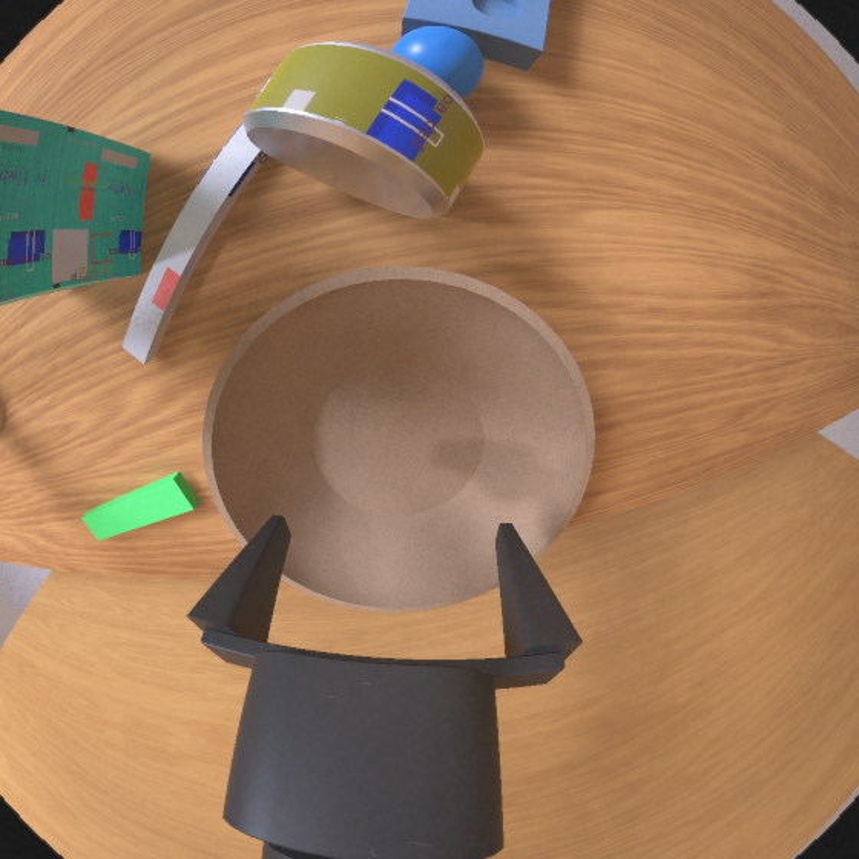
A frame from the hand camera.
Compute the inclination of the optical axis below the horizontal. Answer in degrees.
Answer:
64
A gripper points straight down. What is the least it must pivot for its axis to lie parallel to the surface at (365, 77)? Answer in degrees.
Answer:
86
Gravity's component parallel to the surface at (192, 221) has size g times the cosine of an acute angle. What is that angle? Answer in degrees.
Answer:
90
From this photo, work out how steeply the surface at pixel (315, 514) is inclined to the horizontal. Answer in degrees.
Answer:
34
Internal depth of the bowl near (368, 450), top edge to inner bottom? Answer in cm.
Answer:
4
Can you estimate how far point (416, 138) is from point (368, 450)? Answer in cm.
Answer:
15
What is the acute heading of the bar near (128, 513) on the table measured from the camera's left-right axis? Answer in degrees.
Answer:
17
